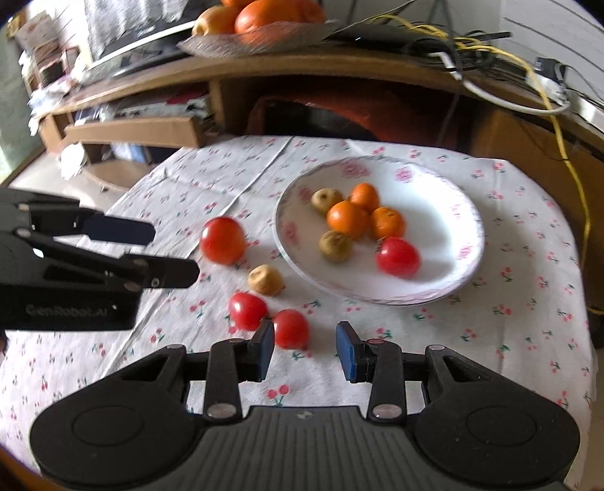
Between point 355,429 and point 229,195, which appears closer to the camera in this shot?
point 355,429

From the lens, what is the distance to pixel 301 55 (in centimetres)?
27.8

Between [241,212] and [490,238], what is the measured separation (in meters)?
0.265

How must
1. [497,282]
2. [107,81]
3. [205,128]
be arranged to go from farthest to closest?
[107,81] > [205,128] > [497,282]

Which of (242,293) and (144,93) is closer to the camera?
(242,293)

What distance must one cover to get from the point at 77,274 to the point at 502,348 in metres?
0.263

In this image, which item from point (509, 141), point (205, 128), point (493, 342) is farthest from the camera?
point (205, 128)

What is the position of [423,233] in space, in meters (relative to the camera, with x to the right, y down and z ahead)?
(0.111, -0.027, 0.245)

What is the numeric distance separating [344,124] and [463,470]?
1.502 ft

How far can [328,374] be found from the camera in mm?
182

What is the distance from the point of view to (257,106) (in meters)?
0.411

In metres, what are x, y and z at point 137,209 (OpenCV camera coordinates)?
(-0.218, -0.069, 0.318)

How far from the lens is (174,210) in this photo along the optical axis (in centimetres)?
30.9

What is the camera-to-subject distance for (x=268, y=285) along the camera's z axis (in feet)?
0.701

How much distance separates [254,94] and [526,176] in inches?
17.49

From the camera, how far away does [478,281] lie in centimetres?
21.3

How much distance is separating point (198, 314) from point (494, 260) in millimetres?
273

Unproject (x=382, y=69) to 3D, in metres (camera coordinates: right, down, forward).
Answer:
(0.092, -0.225, 0.263)

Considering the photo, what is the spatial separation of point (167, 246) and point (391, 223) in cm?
22.1

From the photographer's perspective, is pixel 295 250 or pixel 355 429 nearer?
pixel 355 429

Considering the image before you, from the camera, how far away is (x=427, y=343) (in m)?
0.187

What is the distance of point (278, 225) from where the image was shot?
0.230 meters

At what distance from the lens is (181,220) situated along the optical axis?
29.6 centimetres
